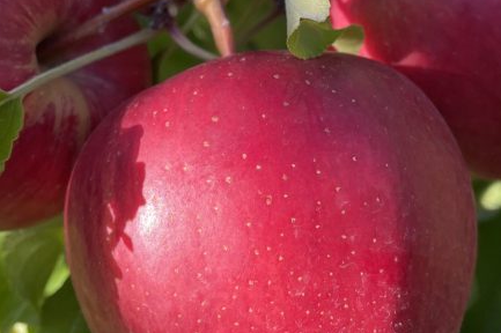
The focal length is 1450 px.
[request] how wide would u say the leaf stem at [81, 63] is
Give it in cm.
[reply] ~0.2 centimeters
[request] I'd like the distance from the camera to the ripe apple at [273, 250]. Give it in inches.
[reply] ~10.1 inches
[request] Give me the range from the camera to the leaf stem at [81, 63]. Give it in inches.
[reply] ~11.3 inches
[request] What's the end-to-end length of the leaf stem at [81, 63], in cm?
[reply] ~3.1 centimeters
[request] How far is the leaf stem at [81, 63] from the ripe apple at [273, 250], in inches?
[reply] ~2.3 inches
